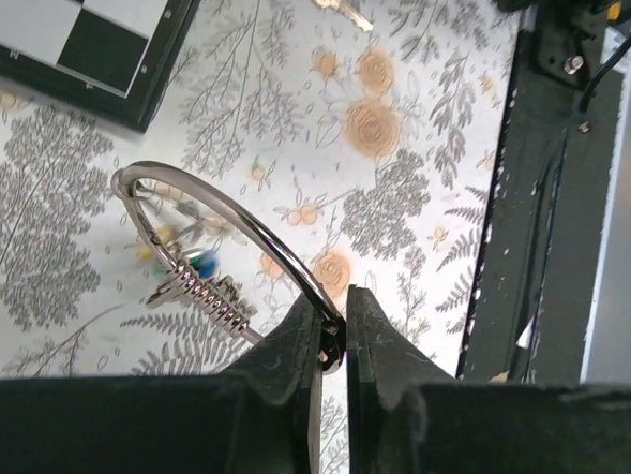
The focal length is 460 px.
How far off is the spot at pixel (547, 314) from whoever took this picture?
14 inches
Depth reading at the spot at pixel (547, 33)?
14 inches
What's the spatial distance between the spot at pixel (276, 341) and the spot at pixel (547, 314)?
13 inches
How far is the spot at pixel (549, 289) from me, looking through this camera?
14 inches
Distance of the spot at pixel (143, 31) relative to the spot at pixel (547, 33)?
12 inches
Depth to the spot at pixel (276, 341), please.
4 inches
